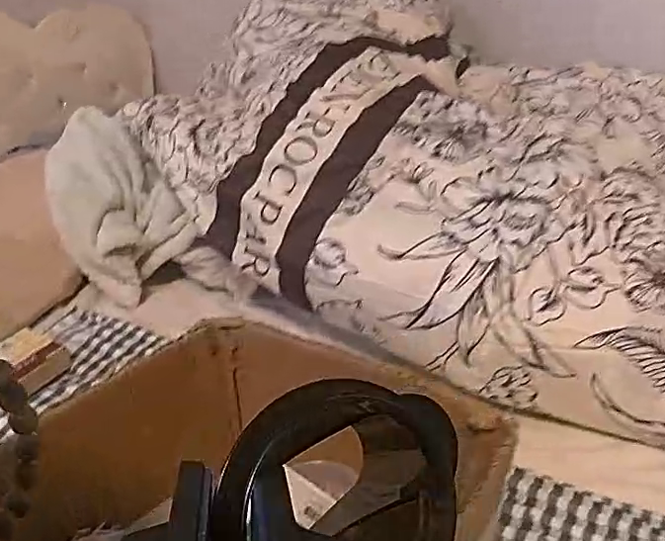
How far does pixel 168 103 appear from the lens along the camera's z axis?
2.544ft

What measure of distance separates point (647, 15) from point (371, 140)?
795 millimetres

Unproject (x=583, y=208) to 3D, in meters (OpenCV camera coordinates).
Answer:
(0.242, -0.062, 0.549)

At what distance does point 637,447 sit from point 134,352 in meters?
0.533

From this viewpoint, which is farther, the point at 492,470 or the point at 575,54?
the point at 575,54

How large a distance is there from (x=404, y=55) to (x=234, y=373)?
1.614 feet

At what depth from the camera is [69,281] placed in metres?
0.753

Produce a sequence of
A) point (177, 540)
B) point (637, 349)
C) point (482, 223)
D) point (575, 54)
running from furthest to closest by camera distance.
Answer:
point (575, 54), point (482, 223), point (637, 349), point (177, 540)

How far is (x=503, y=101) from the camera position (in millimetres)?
812

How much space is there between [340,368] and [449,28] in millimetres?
785

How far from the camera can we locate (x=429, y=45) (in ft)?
2.770

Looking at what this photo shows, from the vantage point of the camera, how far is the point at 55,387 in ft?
1.929

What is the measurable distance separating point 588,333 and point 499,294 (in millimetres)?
88

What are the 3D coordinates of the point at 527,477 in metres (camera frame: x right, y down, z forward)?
(0.168, 0.167, 0.474)

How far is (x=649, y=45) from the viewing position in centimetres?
102.4

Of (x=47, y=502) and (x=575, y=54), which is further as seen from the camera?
(x=575, y=54)

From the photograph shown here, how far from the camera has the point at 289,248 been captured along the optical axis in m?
0.606

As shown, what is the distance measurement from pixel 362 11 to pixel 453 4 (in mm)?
485

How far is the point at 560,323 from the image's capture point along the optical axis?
0.508m

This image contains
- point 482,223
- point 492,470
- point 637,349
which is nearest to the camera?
point 492,470

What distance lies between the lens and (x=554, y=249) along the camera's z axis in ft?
1.753

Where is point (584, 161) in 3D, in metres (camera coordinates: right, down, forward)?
(0.261, -0.114, 0.586)

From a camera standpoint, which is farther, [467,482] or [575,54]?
[575,54]
